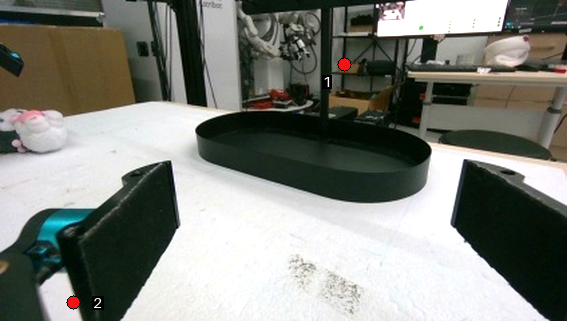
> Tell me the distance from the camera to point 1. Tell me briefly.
Roughly 313 centimeters.
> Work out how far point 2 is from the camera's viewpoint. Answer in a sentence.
It's 16 centimeters away.
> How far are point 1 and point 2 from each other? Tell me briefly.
Close to 326 centimeters.
